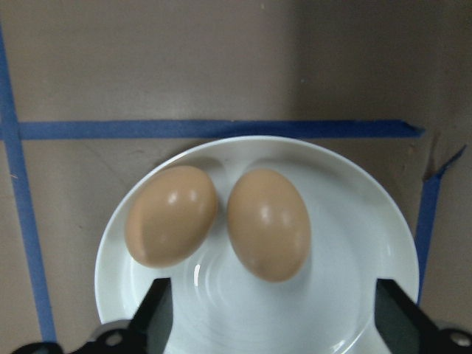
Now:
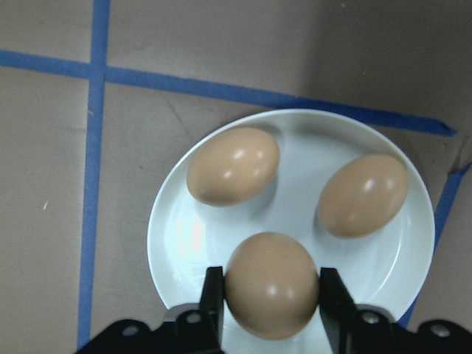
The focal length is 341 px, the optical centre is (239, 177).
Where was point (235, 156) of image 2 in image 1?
[165, 205]
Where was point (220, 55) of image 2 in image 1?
[139, 91]
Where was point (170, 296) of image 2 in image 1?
out of view
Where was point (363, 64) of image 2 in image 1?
[301, 73]
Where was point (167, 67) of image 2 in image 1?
[84, 114]
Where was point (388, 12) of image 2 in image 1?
[316, 9]
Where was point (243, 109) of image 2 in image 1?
[176, 145]
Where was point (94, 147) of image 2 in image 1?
[25, 213]
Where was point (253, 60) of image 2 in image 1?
[176, 90]
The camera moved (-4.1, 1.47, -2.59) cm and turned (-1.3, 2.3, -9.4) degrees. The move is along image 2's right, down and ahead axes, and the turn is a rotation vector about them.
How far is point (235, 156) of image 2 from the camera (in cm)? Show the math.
Match in image 1: (165, 205)
Lens distortion: small
With the camera's turn undone = (165, 205) rotated by (1.3, -2.3, 9.4) degrees = (148, 184)
Parallax in x = 148 − 235 = -87 px
Pixels from centre = 148 − 239 = -91 px
Depth = (focal length × move right − pixels from centre × move ahead) ÷ parallax = (341 × (-4.1) − (-91) × (-2.59)) ÷ (-87) = (-1398.1 − 235.69) ÷ (-87) = -1633.79 ÷ (-87) = 18.8 cm
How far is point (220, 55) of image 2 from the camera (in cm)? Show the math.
Match in image 1: (139, 91)
Lens distortion: small
With the camera's turn undone = (139, 91) rotated by (1.3, -2.3, 9.4) degrees = (140, 65)
Parallax in x = 140 − 220 = -80 px
Pixels from centre = 140 − 239 = -99 px
Depth = (focal length × move right − pixels from centre × move ahead) ÷ parallax = (341 × (-4.1) − (-99) × (-2.59)) ÷ (-80) = (-1398.1 − 256.41) ÷ (-80) = -1654.51 ÷ (-80) = 20.7 cm
